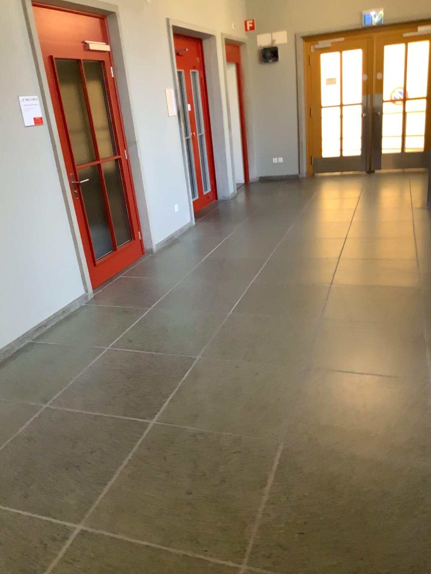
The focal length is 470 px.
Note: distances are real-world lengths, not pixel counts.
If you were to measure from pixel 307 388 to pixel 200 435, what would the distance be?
0.68m

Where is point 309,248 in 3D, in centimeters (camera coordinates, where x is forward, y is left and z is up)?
(497, -100, 33)

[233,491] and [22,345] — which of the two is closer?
[233,491]

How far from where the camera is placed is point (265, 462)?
2.15 metres

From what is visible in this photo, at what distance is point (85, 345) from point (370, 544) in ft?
7.56

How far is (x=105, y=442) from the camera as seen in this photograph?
7.81 ft

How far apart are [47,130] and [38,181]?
429mm

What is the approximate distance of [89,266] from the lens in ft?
14.2

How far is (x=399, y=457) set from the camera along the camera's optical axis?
210 centimetres

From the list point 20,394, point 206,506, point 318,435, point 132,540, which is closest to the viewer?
point 132,540

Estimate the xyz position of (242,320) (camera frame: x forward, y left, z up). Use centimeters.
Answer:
(350, -21, -29)

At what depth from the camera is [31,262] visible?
3600mm

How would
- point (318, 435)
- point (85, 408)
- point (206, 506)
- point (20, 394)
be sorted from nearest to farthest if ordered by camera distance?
1. point (206, 506)
2. point (318, 435)
3. point (85, 408)
4. point (20, 394)

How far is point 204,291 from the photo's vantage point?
4.12 metres

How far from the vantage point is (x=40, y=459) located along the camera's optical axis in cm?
231

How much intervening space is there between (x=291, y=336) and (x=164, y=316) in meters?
1.07

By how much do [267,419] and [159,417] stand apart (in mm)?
574

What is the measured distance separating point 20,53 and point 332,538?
3.59 meters

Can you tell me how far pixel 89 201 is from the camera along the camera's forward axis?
442cm

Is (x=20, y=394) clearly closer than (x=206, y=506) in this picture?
No

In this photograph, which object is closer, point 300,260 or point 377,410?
point 377,410

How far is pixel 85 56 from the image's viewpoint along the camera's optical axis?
4266mm

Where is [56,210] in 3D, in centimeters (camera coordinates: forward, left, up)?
(388, 129, 57)
